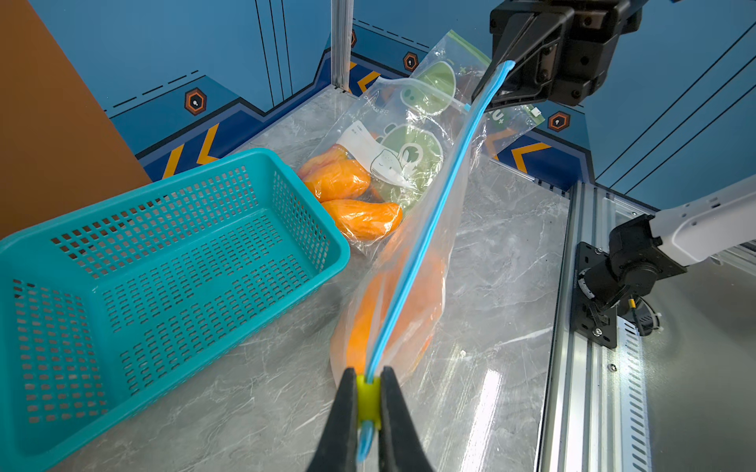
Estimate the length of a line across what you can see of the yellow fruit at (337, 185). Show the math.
True size ≈ 6.1 cm
Opposite edges: (334, 162), (339, 198)
Size in the image = √((339 - 334)² + (198 - 162)²) = 36 px
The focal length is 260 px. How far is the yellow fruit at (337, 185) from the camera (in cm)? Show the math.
Depth = focal length · true size / size in the image = 260 · 6.1 / 36 = 44.1 cm
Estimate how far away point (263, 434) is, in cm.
32.2
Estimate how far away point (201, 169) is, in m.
0.408
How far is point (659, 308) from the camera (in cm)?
49.5
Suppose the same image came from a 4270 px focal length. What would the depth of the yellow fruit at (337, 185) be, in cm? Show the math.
Depth = focal length · true size / size in the image = 4270 · 6.1 / 36 = 723.5 cm
